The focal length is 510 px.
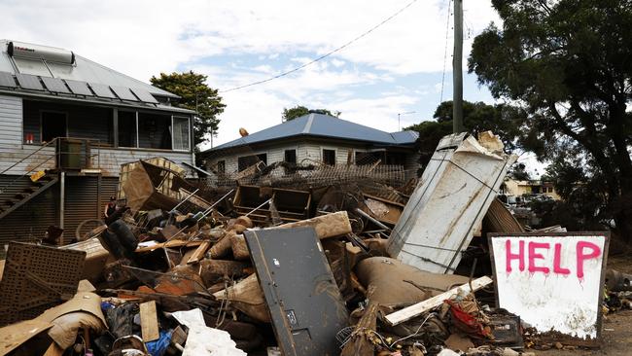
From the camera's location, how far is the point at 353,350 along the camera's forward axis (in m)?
4.11

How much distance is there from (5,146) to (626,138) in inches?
700

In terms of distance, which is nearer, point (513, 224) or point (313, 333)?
point (313, 333)

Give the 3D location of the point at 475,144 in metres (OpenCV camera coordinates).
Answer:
(2.16, -0.45, 6.93)

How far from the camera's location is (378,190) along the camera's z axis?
31.8 ft

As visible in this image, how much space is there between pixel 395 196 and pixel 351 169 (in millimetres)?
1277

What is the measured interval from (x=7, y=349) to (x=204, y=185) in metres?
7.99

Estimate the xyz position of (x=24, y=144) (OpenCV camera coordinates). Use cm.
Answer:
(-902, -104, 1592)

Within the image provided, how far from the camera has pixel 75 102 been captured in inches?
659

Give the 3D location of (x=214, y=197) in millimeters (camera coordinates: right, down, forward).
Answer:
(-2196, 431, 11117)

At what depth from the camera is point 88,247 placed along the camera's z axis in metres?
6.61

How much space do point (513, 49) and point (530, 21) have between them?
76 cm

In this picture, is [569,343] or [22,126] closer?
[569,343]

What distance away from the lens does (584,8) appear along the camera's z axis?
38.8ft

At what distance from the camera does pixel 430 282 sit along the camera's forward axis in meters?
5.88

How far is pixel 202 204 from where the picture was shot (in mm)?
10305

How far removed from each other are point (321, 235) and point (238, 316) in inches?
59.9

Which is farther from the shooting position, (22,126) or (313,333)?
(22,126)

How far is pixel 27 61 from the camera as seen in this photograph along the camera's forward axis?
18.1m

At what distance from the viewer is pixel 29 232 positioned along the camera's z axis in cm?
1556

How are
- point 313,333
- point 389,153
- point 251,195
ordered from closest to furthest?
point 313,333, point 251,195, point 389,153

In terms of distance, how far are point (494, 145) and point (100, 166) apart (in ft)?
44.4

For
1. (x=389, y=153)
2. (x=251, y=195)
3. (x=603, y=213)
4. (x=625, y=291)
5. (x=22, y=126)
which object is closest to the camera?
(x=625, y=291)
